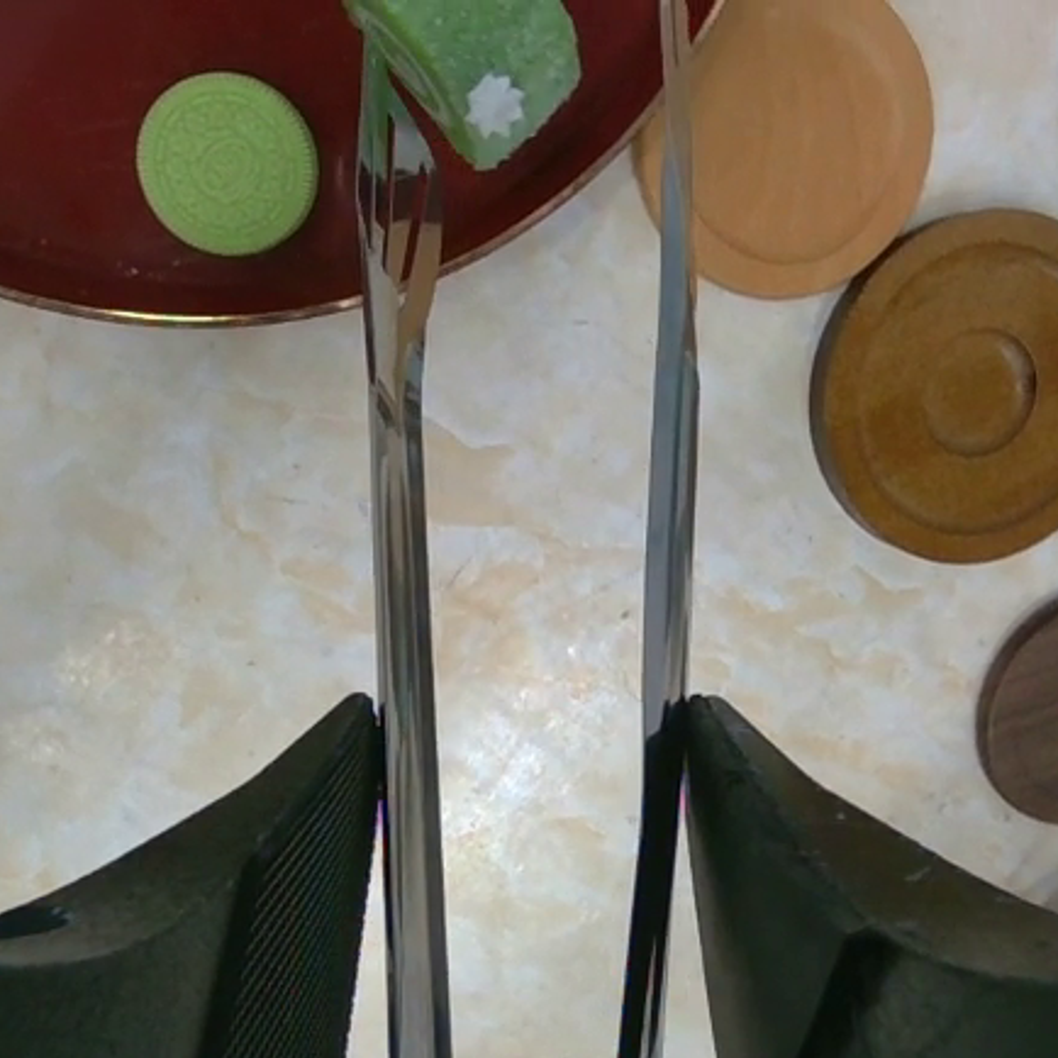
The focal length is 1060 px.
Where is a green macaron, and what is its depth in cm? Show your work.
Location: (223, 152)
Endpoints: (226, 74), (226, 254)
Span in pixels = 254 - 74 = 180 px
Actual span ~ 4.4 cm
Distance = focal length * actual span / span in pixels = 1060 * 4.4 / 180 = 25.9 cm
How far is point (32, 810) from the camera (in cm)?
31.3
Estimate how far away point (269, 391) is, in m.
0.296
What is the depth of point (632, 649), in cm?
33.8
